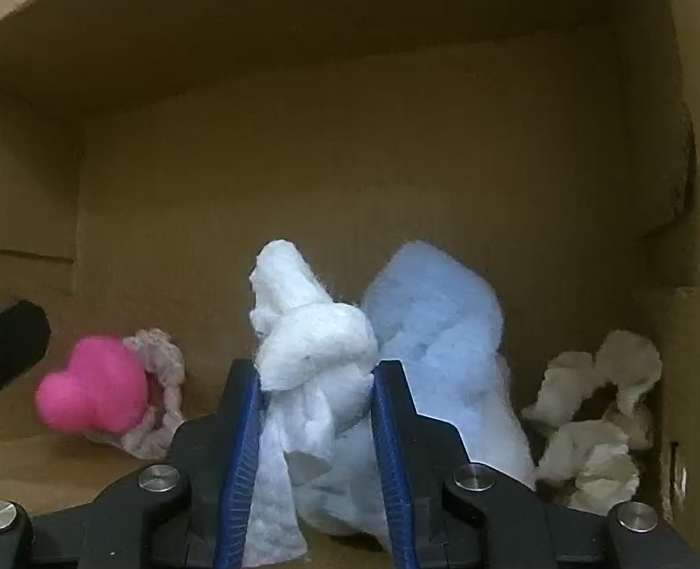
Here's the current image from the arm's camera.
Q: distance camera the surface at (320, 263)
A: Approx. 208 millimeters
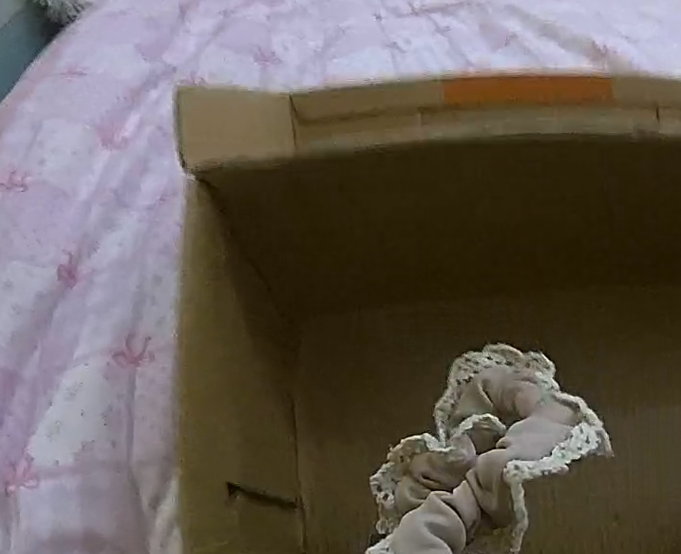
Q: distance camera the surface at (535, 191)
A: Approx. 166 millimeters
